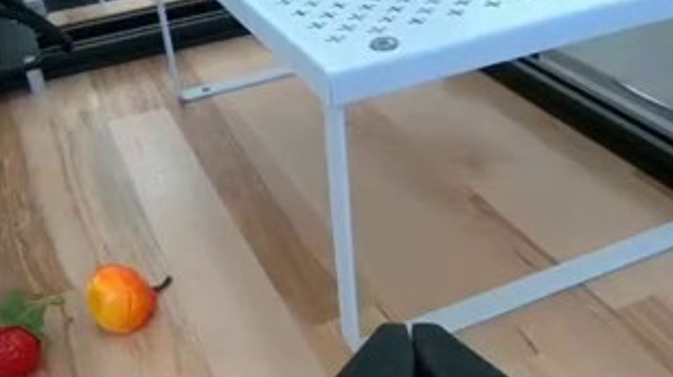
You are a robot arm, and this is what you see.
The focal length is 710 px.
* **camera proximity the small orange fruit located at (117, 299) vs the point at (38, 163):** The small orange fruit located at (117, 299)
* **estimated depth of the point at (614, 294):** 33.1 cm
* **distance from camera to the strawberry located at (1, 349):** 30.0 cm
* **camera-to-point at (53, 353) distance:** 32.5 cm
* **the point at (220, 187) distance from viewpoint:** 43.6 cm
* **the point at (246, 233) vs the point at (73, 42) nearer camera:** The point at (246, 233)
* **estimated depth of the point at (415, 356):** 9.0 cm
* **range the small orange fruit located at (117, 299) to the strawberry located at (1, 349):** 5.2 cm
